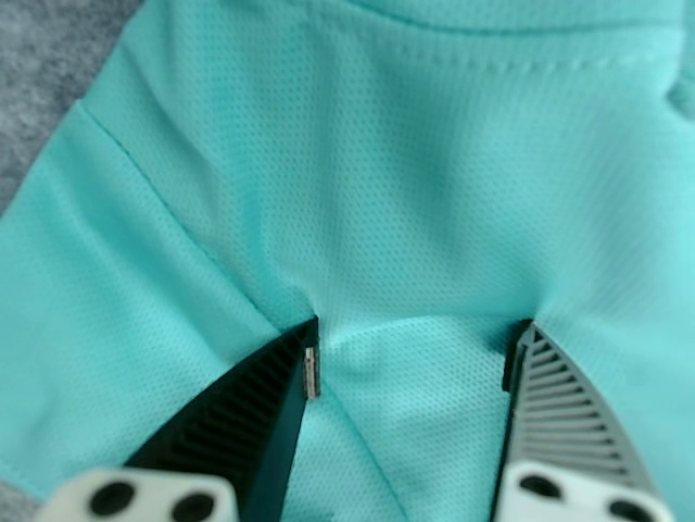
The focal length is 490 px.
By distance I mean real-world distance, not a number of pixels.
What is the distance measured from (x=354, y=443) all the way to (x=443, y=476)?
27 mm

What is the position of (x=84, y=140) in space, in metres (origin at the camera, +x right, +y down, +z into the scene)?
(-0.054, -0.025, 0.106)

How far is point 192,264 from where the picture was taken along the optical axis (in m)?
0.12

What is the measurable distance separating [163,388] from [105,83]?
74 mm

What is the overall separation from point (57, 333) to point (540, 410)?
0.11 meters

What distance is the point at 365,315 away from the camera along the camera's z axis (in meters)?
0.12

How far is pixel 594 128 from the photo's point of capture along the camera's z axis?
0.09m

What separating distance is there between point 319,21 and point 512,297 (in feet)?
0.25

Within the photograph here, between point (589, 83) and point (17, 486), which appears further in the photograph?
point (17, 486)

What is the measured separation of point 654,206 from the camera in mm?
108

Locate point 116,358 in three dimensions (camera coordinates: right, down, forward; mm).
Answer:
(-55, 25, 124)

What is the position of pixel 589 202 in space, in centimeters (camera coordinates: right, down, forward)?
(5.6, -1.2, 11.0)

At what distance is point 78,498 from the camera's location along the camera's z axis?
71 mm

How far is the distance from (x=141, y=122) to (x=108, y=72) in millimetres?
11

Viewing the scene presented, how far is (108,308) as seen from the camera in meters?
0.12

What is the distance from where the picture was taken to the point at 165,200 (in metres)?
0.11

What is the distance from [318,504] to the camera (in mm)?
136

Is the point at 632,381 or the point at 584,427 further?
the point at 632,381

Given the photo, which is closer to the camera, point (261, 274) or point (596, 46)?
point (596, 46)

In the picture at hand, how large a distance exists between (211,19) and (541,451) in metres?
0.10

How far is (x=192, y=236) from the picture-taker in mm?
116
